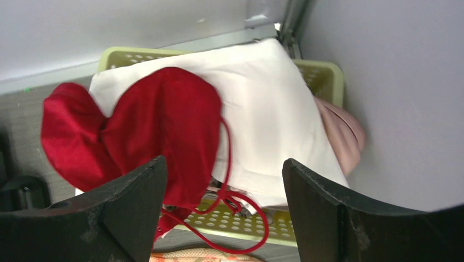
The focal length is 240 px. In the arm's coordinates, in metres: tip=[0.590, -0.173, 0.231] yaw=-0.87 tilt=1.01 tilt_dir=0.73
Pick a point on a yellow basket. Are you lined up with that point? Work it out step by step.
Yellow basket: at (219, 223)
Where the gripper would land if it went straight down: (229, 163)
Offset right in the picture ≈ -0.016 m
Offset up in the picture ≈ -0.073 m
Picture right, in the arm's axes = (cos(yaw), sin(yaw)) = (cos(-0.87), sin(-0.87)) = (0.645, -0.764)
Picture up, in the arm's axes = (-sin(yaw), cos(yaw)) = (0.764, 0.645)
Move = offset right × picture right + offset up × picture up = -0.016 × (0.645, -0.764) + (-0.073) × (0.764, 0.645) = (-0.066, -0.035) m
New position = tip + move = (0.590, -0.173) + (-0.066, -0.035) = (0.524, -0.208) m
Distance to move = √((-0.066)² + (-0.035)²) = 0.075 m
Lined up (within 0.02 m)? 0.075 ≥ 0.02, so no
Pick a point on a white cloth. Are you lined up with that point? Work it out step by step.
White cloth: at (271, 115)
Where the gripper would land if it went straight down: (229, 163)
Offset right in the picture ≈ 0.040 m
Offset up in the picture ≈ 0.045 m
Picture right, in the arm's axes = (cos(yaw), sin(yaw)) = (cos(-0.87), sin(-0.87)) = (0.645, -0.764)
Picture up, in the arm's axes = (-sin(yaw), cos(yaw)) = (0.764, 0.645)
Move = offset right × picture right + offset up × picture up = 0.040 × (0.645, -0.764) + 0.045 × (0.764, 0.645) = (0.060, -0.002) m
New position = tip + move = (0.590, -0.173) + (0.060, -0.002) = (0.650, -0.175) m
Distance to move = √(0.060² + (-0.002)²) = 0.060 m
Lined up (within 0.02 m)? 0.060 ≥ 0.02, so no
